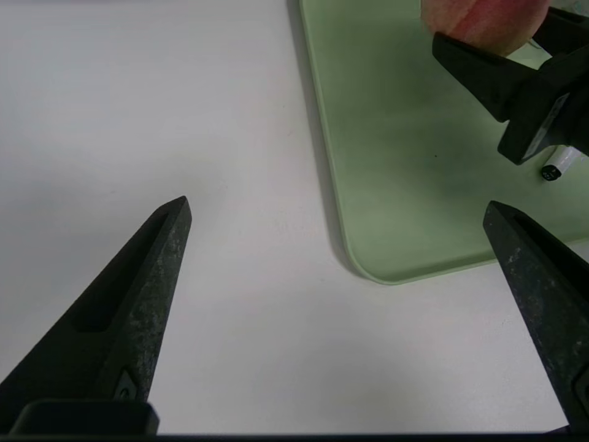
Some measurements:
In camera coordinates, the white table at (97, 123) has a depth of 25.9cm.
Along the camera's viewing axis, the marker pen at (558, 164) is 30.4cm out.
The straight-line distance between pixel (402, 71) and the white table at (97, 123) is 22.0cm.
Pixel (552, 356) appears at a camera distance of 8.7cm.
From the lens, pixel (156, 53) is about 27.0cm away.
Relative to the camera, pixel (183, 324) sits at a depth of 25.7cm.
